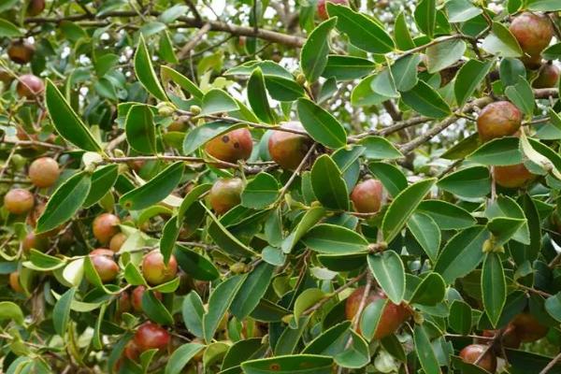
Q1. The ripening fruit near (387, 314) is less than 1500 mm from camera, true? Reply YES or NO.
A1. YES

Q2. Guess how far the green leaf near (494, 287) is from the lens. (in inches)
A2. 29.3

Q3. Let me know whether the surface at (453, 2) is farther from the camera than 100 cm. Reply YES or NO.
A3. NO

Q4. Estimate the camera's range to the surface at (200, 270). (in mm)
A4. 887

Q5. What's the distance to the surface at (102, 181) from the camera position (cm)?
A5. 79.3

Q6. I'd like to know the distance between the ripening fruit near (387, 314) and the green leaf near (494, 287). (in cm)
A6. 7.4

